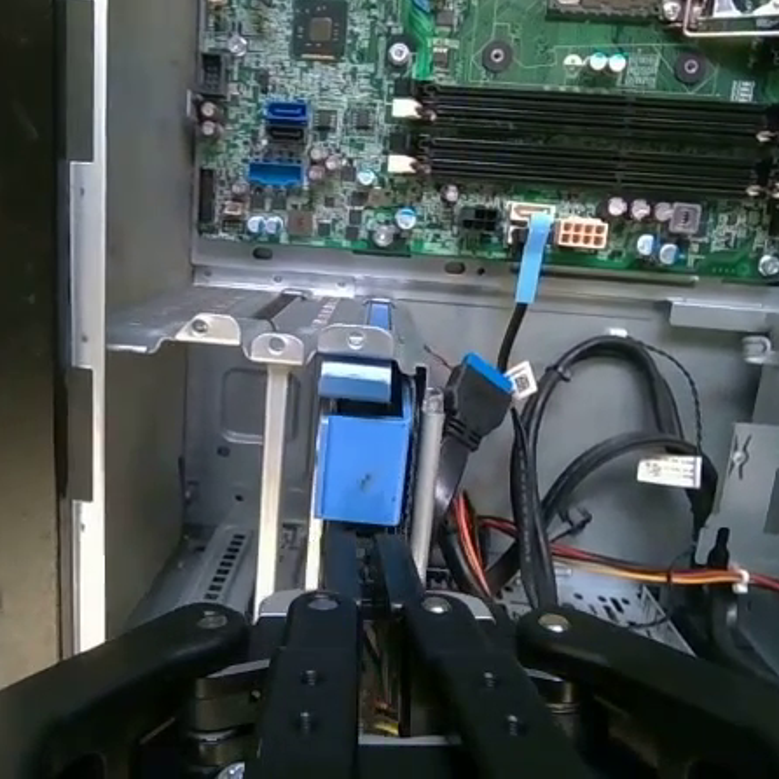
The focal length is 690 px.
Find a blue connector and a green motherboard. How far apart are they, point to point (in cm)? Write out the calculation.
Blue connector: at (276, 175), depth ≈ 29.2 cm
Green motherboard: at (526, 79), depth ≈ 27.7 cm
Gap in the image plane ≈ 10.7 cm
Depth gap = 29.2 - 27.7 = 1.5 cm
Straight-line distance = √(gap in the image plane² + depth gap²) = √(10.7² + 1.5²) = 10.8 cm
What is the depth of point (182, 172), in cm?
27.9
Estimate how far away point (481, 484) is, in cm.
32.2
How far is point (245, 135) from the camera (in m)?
0.292
